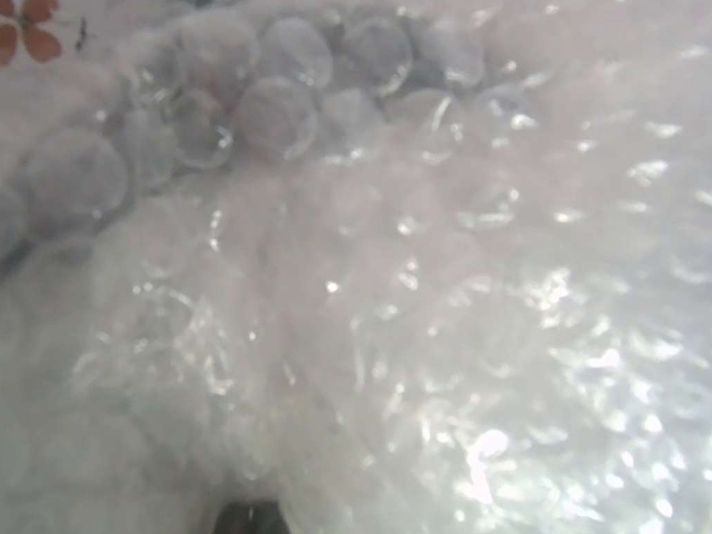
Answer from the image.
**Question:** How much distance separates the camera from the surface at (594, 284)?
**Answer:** roughly 78 mm

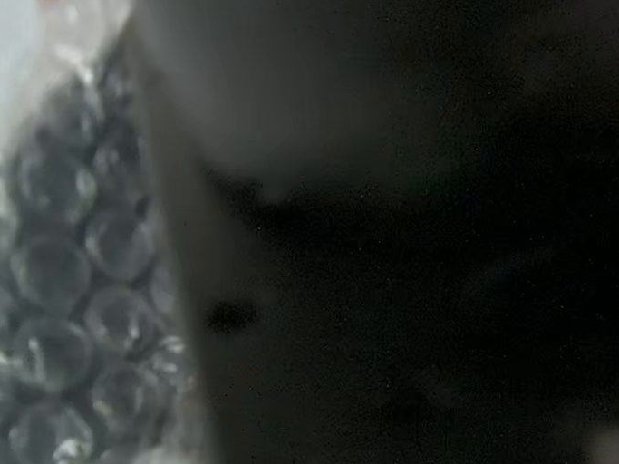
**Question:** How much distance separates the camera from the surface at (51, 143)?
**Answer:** roughly 100 mm

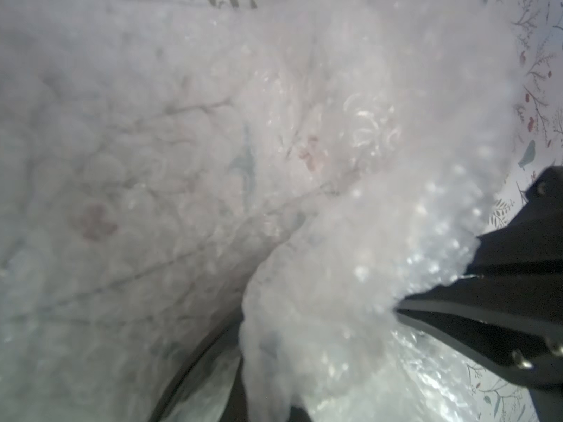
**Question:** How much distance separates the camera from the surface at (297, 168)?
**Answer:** roughly 98 mm

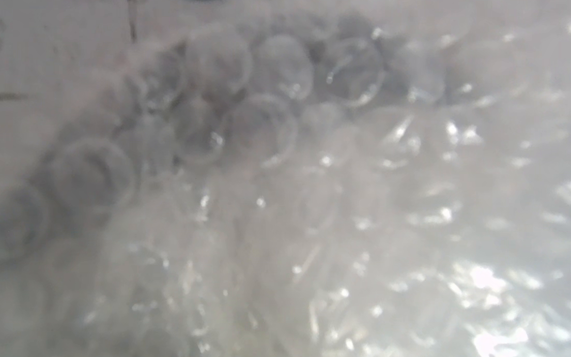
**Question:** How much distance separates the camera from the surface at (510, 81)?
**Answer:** roughly 80 mm

